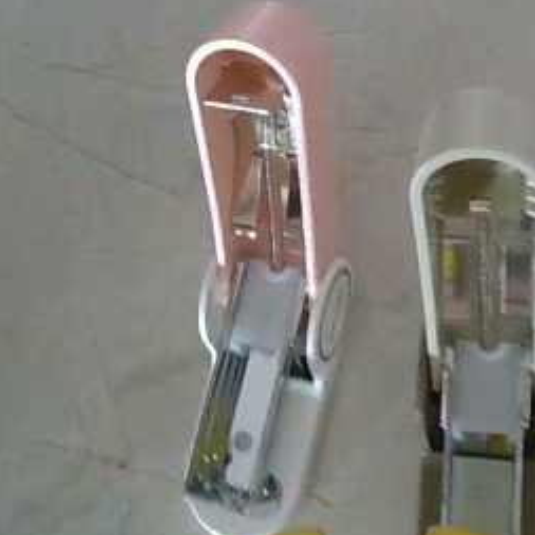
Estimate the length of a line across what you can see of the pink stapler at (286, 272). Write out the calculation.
Physical size ~ 3.1 cm
Edge pixels: (207, 272), (351, 273)
Size in the image = sqrt((351 - 207)**2 + (273 - 272)**2) = 144 px
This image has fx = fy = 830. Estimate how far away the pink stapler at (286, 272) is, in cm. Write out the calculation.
Distance = focal length * physical size / size in the image = 830 * 3.1 / 144 = 17.9 cm
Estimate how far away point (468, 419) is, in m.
0.167
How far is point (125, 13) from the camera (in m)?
0.222
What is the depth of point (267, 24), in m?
0.142
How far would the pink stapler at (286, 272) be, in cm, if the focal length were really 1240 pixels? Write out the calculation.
Distance = focal length * physical size / size in the image = 1240 * 3.1 / 144 = 26.7 cm
